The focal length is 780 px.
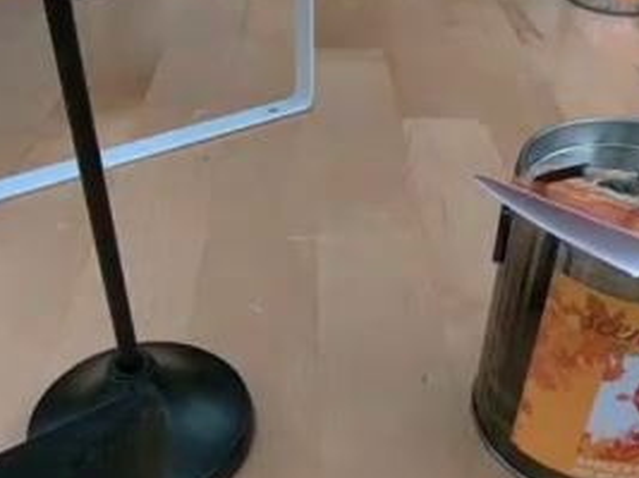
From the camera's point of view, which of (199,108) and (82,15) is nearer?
(199,108)

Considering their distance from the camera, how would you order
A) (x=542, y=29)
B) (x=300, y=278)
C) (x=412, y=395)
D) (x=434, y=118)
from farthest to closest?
(x=542, y=29), (x=434, y=118), (x=300, y=278), (x=412, y=395)

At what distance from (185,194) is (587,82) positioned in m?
0.27

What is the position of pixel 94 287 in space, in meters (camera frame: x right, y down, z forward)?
(-0.087, 0.019, 0.306)

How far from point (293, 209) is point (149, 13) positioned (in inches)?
10.99

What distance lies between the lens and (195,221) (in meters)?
0.34

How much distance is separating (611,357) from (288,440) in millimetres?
105

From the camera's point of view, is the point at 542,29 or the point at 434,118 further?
the point at 542,29

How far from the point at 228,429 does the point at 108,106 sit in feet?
0.85

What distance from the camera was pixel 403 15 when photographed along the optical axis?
570 mm

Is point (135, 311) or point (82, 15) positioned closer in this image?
point (135, 311)

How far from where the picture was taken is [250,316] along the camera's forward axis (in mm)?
293

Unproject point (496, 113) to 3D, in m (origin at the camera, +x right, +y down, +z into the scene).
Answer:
(0.101, -0.071, 0.441)

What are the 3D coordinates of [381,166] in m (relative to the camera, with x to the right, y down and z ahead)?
(0.032, -0.036, 0.389)

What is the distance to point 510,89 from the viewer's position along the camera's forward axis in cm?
47.0

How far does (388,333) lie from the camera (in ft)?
0.94

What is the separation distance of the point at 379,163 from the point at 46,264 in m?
0.16

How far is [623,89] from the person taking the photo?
0.47 m

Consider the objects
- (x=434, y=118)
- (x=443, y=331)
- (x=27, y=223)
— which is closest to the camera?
(x=443, y=331)

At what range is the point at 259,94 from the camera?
456 mm

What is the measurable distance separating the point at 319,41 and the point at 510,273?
0.35m

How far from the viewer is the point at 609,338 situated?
18.7 cm

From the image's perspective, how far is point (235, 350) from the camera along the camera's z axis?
10.93 inches
